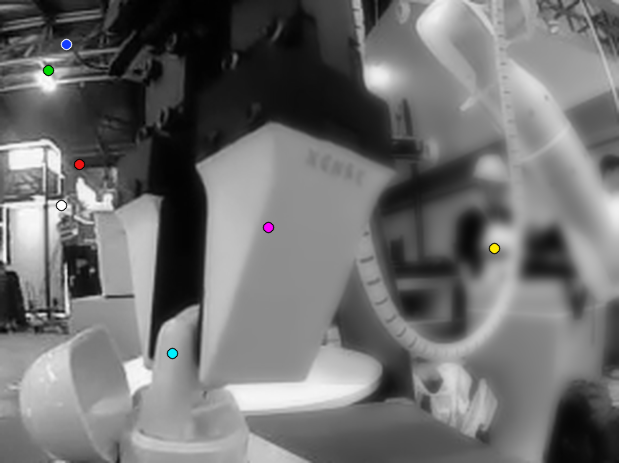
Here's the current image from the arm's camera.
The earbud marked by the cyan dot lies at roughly 0.07 meters from the camera.
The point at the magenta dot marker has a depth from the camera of 0.06 meters.
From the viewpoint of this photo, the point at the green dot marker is 5.76 meters away.
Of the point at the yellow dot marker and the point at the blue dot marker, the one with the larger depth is the point at the blue dot marker.
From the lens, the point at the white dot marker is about 5.75 meters away.
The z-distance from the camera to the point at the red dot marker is 6.06 meters.
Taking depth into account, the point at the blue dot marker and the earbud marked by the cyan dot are 7.07 meters apart.
